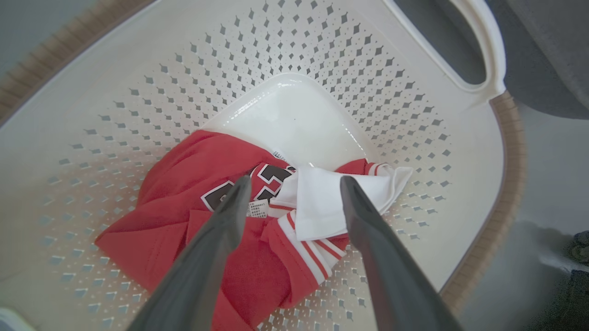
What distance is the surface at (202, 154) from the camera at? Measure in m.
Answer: 0.206 m
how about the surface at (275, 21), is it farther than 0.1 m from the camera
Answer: yep
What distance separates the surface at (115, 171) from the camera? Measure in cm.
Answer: 18.8 cm
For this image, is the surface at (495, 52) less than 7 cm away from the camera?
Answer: nope
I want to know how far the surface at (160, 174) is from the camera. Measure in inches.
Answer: 8.2 in
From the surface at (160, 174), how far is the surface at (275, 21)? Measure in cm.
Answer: 17.2 cm
